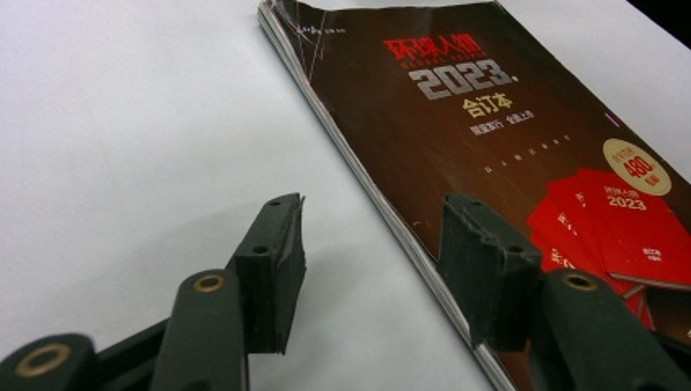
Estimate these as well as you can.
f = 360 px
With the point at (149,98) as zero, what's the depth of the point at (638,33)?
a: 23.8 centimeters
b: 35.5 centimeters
a

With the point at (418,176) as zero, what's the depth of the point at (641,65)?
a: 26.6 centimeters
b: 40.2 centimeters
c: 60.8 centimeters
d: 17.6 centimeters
d

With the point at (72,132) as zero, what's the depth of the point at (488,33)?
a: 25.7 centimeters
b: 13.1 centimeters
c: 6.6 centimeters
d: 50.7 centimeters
b

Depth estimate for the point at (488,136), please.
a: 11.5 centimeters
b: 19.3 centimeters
b

